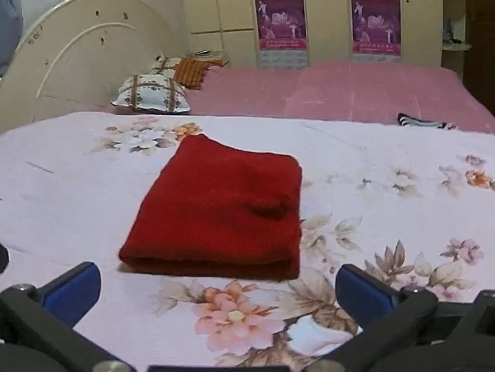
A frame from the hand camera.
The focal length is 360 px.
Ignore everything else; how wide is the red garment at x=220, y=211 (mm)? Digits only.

207

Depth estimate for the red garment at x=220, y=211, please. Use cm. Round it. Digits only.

44

